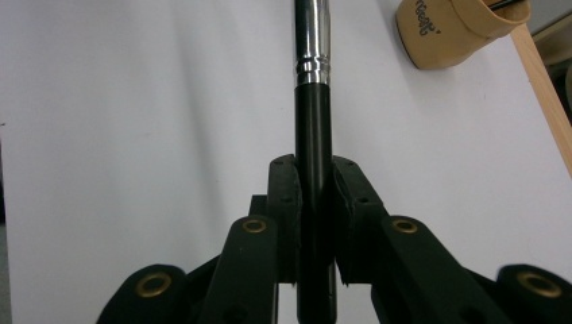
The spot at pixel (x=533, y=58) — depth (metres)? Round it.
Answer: 0.41
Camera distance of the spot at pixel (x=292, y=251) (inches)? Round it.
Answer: 3
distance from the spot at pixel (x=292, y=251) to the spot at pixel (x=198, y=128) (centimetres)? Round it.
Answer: 15
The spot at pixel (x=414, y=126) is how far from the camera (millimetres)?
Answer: 269
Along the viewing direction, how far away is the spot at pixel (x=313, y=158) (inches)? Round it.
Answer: 3
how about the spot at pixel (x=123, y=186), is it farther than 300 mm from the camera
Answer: no
